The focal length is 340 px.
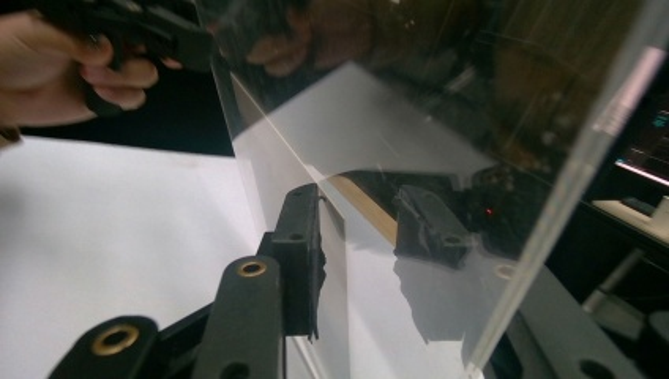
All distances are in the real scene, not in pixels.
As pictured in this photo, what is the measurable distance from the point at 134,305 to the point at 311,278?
288 millimetres

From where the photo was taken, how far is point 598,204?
1.054 m

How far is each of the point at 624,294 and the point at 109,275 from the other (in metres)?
1.787

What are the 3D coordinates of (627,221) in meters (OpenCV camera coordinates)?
(0.826, 0.088, 0.954)

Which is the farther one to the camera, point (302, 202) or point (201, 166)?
point (201, 166)

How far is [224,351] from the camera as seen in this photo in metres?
0.049

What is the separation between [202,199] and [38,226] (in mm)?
179

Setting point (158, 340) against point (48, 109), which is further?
point (48, 109)

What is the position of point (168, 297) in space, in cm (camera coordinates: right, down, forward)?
(-15.4, 10.0, 31.9)

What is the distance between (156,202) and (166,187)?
0.042 meters

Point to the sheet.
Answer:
(442, 103)

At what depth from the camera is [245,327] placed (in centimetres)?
5.4

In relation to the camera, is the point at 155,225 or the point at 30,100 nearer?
the point at 30,100

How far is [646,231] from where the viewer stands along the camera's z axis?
93.9cm

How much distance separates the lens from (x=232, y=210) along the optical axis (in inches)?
18.88

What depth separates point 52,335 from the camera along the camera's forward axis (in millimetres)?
254

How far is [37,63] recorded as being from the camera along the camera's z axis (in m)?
0.256

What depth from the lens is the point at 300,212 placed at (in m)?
0.094
